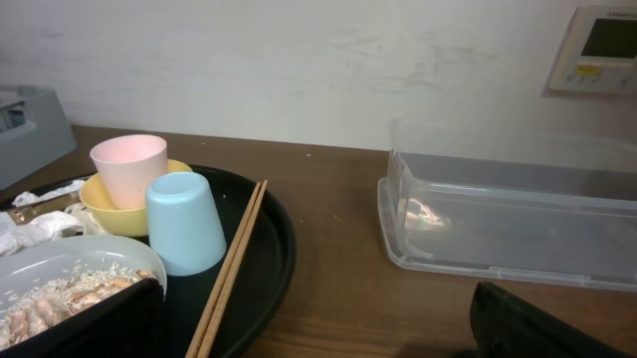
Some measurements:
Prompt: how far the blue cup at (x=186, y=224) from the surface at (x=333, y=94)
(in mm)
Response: Just about 373 millimeters.

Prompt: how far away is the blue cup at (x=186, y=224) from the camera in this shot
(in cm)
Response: About 29.7 centimeters from the camera.

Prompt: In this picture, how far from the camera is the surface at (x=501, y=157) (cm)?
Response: The camera is 45.8 centimeters from the surface at (x=501, y=157).

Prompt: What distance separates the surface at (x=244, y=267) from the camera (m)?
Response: Maybe 0.335 meters.

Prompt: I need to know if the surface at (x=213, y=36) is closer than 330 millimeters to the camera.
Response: nope

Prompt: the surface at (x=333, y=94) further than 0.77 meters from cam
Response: nope

